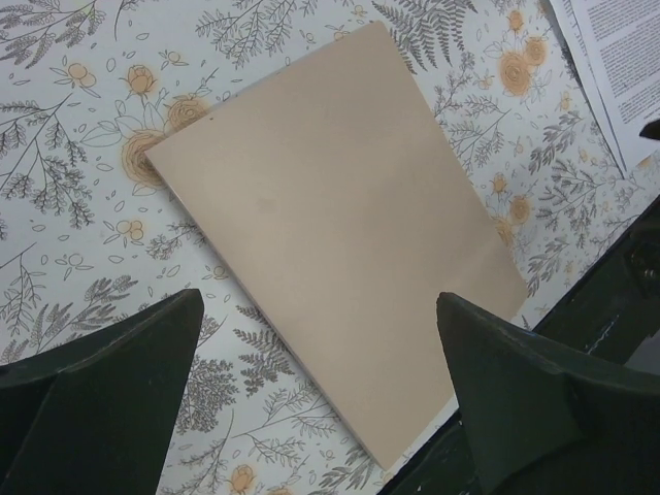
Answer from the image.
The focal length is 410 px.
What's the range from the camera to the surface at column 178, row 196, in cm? 27.5
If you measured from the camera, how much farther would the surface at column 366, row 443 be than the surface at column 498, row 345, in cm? 22.8
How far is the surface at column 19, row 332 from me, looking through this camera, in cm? 25.5
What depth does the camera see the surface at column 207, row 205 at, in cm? 28.7
